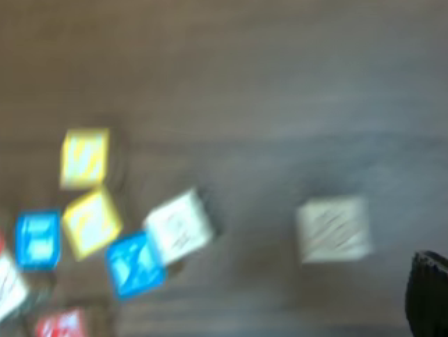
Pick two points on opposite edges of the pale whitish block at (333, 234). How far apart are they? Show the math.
True size: about 3.4 cm
Endpoints: (330, 198), (336, 261)
Size in pixels = sqrt((336 - 330)^2 + (261 - 198)^2) = 63 px
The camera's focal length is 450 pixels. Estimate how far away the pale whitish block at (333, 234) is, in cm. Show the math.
Distance = focal length * true size / size in pixels = 450 * 3.4 / 63 = 24.3 cm
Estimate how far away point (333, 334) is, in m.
0.250
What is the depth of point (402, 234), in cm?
25.1
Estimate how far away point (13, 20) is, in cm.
35.8
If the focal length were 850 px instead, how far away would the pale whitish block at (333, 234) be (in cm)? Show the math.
Distance = focal length * true size / size in pixels = 850 * 3.4 / 63 = 45.9 cm
